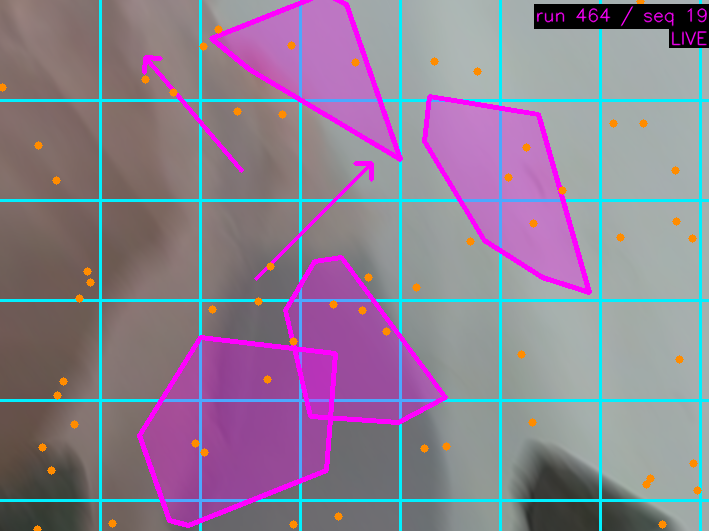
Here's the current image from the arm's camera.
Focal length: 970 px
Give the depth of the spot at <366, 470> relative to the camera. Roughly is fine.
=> 44 centimeters.
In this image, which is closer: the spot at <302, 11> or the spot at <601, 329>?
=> The spot at <601, 329>.
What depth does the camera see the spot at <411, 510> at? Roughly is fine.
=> 43 centimeters.
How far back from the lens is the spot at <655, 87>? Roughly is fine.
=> 47 centimeters.
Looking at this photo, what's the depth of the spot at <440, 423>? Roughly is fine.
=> 44 centimeters.
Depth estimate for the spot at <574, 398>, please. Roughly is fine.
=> 43 centimeters.
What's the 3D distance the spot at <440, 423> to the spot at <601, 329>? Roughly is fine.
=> 8 centimeters.
